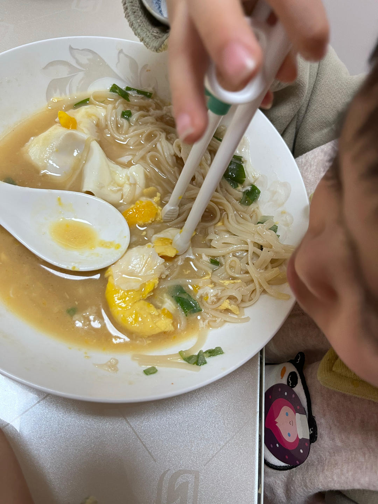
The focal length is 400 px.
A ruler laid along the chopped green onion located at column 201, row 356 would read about 24 millimetres.
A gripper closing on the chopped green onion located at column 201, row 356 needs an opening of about 9 millimetres.
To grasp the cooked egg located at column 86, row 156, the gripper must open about 54 millimetres.
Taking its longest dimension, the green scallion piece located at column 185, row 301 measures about 21 millimetres.
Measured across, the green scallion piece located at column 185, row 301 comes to 10 millimetres.
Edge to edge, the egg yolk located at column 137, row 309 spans 35 millimetres.
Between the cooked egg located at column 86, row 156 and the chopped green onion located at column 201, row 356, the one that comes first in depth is the chopped green onion.
